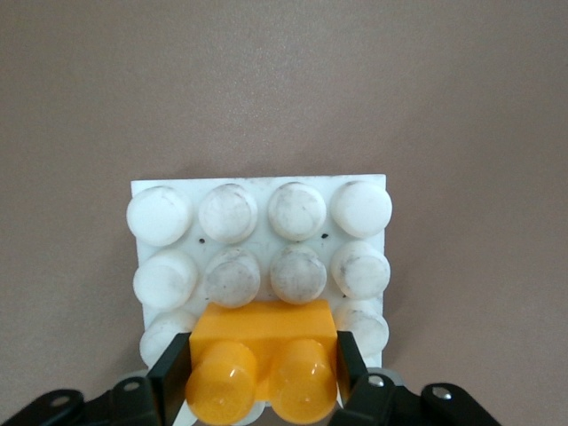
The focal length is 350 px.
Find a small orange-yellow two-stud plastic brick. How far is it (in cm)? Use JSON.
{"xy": [261, 351], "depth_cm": 13.9}
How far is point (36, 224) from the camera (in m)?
0.171
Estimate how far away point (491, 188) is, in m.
0.188
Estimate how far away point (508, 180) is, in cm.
18.9
